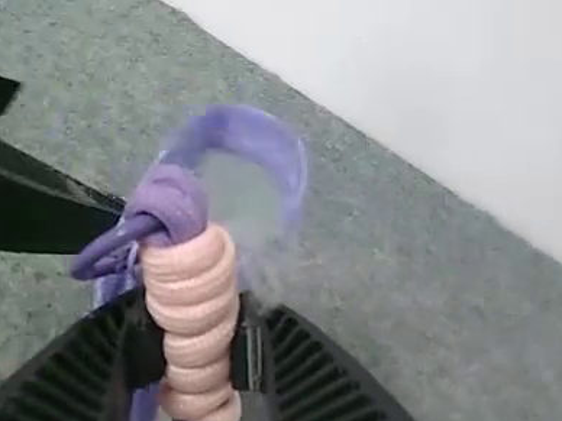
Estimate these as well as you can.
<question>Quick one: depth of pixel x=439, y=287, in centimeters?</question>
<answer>48.2 cm.</answer>
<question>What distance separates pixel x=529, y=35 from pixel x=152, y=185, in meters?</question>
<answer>0.408 m.</answer>
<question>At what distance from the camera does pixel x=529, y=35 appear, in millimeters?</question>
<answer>453 mm.</answer>
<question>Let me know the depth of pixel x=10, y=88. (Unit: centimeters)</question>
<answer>21.1 cm.</answer>
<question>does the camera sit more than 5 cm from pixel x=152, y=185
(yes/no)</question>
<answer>Yes.</answer>
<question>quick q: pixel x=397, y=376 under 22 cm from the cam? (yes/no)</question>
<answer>No.</answer>
